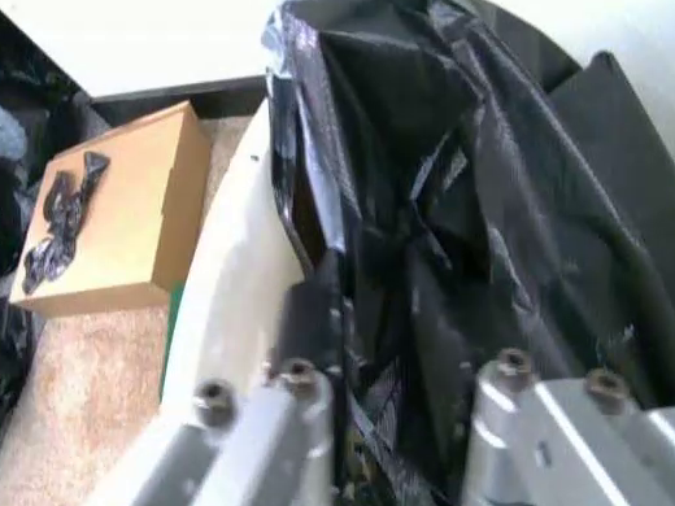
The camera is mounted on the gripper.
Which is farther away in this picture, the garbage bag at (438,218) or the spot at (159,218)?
The spot at (159,218)
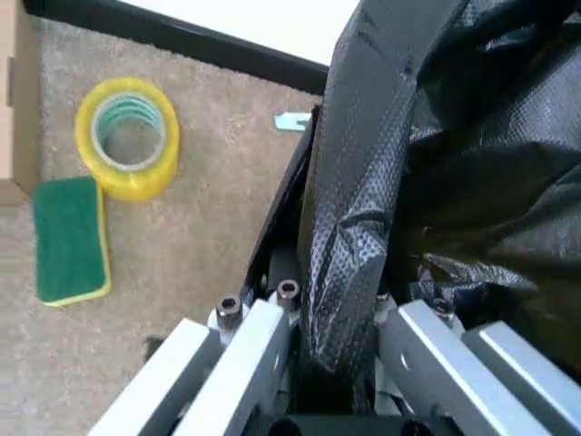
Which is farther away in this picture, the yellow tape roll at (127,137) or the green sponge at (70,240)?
The yellow tape roll
